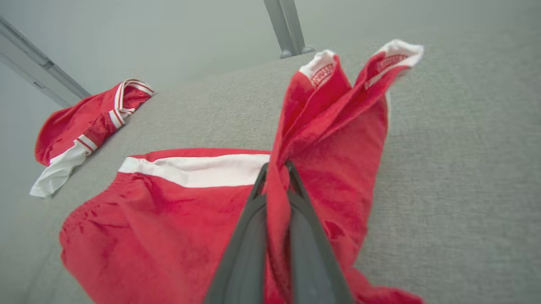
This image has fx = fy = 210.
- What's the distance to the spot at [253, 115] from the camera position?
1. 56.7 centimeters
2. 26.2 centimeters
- 2.
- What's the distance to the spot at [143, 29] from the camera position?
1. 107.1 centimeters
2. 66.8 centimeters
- 2.
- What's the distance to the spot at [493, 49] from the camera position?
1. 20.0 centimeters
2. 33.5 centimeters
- 1.
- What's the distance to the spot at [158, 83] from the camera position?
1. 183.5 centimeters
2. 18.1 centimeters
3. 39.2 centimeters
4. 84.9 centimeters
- 4.
